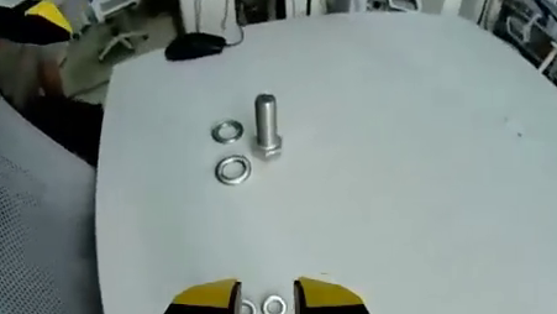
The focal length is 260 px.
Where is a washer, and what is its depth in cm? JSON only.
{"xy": [235, 160], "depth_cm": 26.3}
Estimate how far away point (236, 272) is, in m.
0.192
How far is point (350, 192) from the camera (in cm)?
23.2
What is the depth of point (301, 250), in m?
0.201
